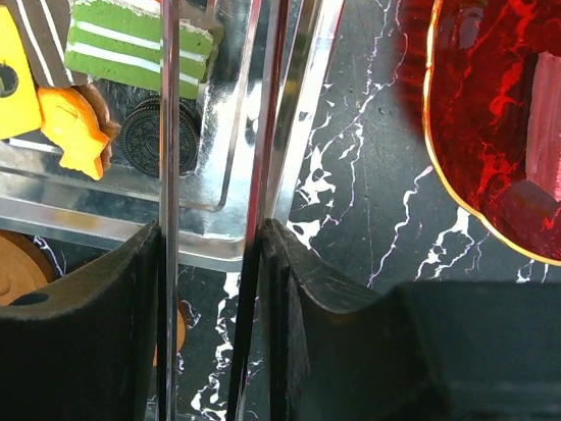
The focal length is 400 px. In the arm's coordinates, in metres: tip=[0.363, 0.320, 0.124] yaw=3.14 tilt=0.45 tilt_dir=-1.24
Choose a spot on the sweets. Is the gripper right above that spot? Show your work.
Sweets: pixel (138, 44)
Where the gripper would land: (244, 132)
Offset right in the image ≈ -0.044 m
Offset up in the image ≈ 0.055 m
Image right, in the arm's axes = (cos(yaw), sin(yaw)) = (cos(3.14), sin(3.14)) = (-1.000, 0.002)
Image up, in the arm's axes = (-sin(yaw), cos(yaw)) = (-0.002, -1.000)
Move = offset right × image right + offset up × image up = -0.044 × (-1.000, 0.002) + 0.055 × (-0.002, -1.000) = (0.044, -0.055) m
Goal = tip + move = (0.363, 0.320) + (0.044, -0.055) = (0.407, 0.265) m
Distance to move = √(0.044² + (-0.055)²) = 0.070 m
Lined up (within 0.02 m)? 0.070 ≥ 0.02, so no
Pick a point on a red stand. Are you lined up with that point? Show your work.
Red stand: pixel (500, 85)
Where the gripper would land: (244, 132)
Offset right in the image ≈ 0.137 m
Offset up in the image ≈ 0.034 m
Image right, in the arm's axes = (cos(yaw), sin(yaw)) = (cos(3.14), sin(3.14)) = (-1.000, 0.002)
Image up, in the arm's axes = (-sin(yaw), cos(yaw)) = (-0.002, -1.000)
Move = offset right × image right + offset up × image up = 0.137 × (-1.000, 0.002) + 0.034 × (-0.002, -1.000) = (-0.137, -0.034) m
Goal = tip + move = (0.363, 0.320) + (-0.137, -0.034) = (0.226, 0.286) m
Distance to move = √((-0.137)² + (-0.034)²) = 0.141 m
Lined up (within 0.02 m)? 0.141 ≥ 0.02, so no
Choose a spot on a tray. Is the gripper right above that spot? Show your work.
Tray: pixel (41, 207)
Where the gripper would land: (244, 132)
Offset right in the image ≈ -0.142 m
Offset up in the image ≈ -0.063 m
Image right, in the arm's axes = (cos(yaw), sin(yaw)) = (cos(3.14), sin(3.14)) = (-1.000, 0.002)
Image up, in the arm's axes = (-sin(yaw), cos(yaw)) = (-0.002, -1.000)
Move = offset right × image right + offset up × image up = -0.142 × (-1.000, 0.002) + (-0.063) × (-0.002, -1.000) = (0.142, 0.063) m
Goal = tip + move = (0.363, 0.320) + (0.142, 0.063) = (0.505, 0.383) m
Distance to move = √(0.142² + 0.063²) = 0.155 m
Lined up (within 0.02 m)? 0.155 ≥ 0.02, so no
